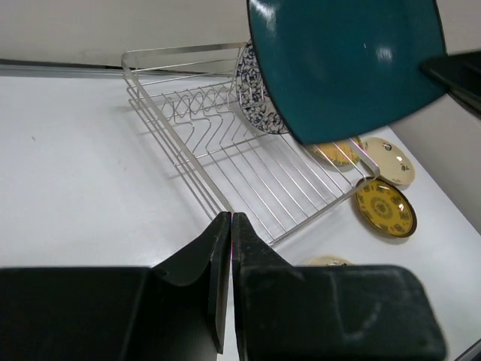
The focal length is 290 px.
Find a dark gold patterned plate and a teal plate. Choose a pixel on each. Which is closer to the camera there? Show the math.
Dark gold patterned plate: at (383, 207), depth ≈ 63.0 cm
Teal plate: at (346, 60), depth ≈ 30.3 cm
Comparison: 30.3 < 63.0
Answer: teal plate
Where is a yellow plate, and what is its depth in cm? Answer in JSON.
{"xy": [334, 153], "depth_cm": 67.7}
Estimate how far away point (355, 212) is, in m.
0.597
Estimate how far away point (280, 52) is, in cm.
30.6
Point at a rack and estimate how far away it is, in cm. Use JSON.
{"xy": [248, 158], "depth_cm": 58.6}
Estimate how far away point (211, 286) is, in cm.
8.6
